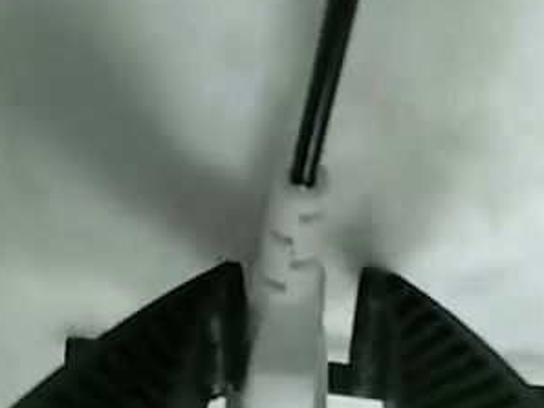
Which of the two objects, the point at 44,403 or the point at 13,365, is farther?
the point at 13,365

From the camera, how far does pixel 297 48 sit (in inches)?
3.74

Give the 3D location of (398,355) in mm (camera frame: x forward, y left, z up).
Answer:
(107, -16, -20)

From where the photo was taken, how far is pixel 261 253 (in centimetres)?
11.6

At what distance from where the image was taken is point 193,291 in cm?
11.8

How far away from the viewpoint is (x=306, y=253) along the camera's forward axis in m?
0.11

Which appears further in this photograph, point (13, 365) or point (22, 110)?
point (13, 365)

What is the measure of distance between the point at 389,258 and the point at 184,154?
0.108 feet

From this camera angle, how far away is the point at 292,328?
0.12 m

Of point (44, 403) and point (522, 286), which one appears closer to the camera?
point (44, 403)

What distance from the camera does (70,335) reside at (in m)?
0.14

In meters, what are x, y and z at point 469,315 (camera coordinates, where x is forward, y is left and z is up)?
(0.125, -0.030, -0.017)

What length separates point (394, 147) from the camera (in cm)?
10.3

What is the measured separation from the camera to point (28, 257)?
12.6cm

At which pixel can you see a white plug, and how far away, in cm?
[284, 370], 12.1 cm
